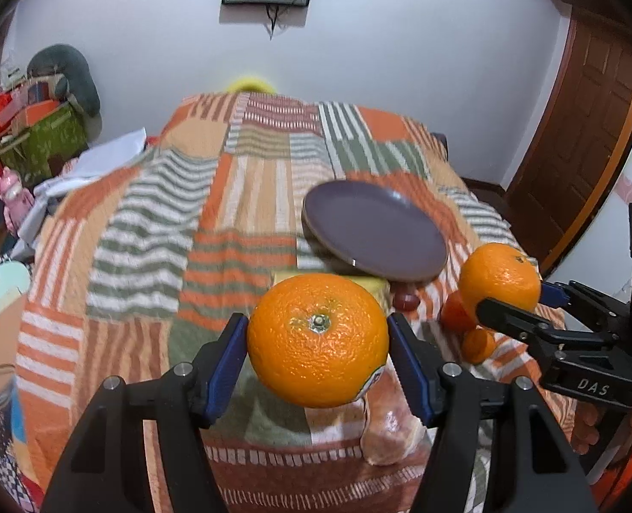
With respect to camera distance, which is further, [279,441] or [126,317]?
[126,317]

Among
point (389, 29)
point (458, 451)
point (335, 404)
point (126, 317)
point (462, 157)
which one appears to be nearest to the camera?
point (458, 451)

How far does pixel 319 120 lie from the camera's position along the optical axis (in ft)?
1.827

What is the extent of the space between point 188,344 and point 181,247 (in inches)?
4.33

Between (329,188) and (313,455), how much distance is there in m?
0.313

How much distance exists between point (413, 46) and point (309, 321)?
5.152ft

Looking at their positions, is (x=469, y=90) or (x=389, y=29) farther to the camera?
(x=469, y=90)

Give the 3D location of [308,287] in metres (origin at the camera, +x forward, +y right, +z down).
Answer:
(0.107, -0.003, 0.013)

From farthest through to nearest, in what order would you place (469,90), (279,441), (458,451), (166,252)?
(469,90) → (166,252) → (279,441) → (458,451)

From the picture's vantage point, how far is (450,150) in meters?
1.571

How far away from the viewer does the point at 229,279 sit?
242 millimetres

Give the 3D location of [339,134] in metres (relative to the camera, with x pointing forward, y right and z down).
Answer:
(0.530, 0.051, -0.267)

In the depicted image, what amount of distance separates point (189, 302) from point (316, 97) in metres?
1.332

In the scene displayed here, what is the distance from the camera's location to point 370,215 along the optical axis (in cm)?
35.3

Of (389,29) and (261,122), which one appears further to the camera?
(389,29)

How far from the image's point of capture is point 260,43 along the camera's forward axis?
93.2 cm

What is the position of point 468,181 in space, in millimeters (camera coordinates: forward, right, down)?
(1794, 1223, -598)

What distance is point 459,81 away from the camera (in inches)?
46.18

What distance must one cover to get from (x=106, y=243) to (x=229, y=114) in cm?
37.3

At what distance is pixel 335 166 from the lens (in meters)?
0.448

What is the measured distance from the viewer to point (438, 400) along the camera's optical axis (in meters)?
0.062

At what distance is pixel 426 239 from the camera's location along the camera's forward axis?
0.333 m

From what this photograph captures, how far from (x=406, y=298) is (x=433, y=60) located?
60.25 inches
